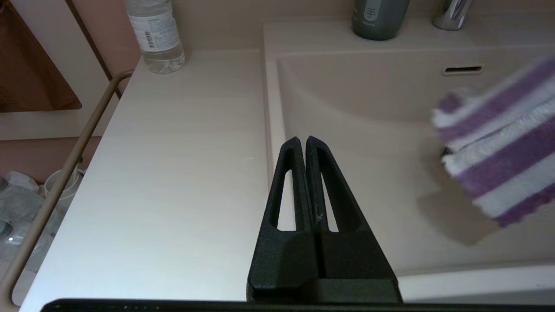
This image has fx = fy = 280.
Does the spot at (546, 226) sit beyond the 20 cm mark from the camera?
Yes.

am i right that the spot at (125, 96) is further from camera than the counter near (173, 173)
Yes.

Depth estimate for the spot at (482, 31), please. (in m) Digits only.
0.442

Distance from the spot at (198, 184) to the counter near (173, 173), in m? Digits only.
0.035

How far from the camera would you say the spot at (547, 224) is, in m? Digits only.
0.356

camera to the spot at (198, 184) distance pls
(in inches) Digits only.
12.5

